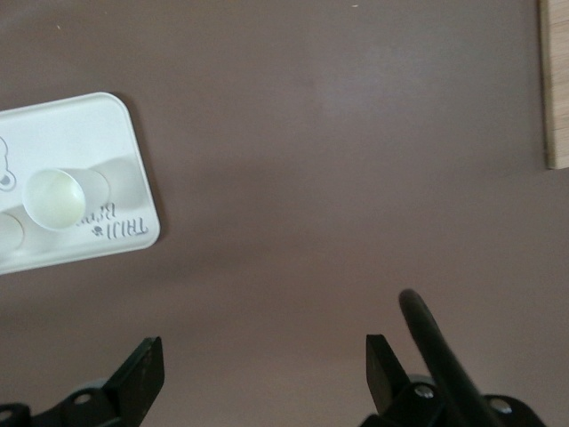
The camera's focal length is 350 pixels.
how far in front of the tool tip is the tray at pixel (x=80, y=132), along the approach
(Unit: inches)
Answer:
About 12.8 inches.
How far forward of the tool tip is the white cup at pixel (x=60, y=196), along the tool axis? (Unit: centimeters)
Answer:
27.4 centimeters along the approach axis.
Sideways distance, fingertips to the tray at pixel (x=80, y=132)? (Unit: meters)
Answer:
About 0.270 meters left.
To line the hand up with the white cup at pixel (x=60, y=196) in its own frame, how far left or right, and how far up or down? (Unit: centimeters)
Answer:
Go 27.1 centimeters left and 5.2 centimeters up.
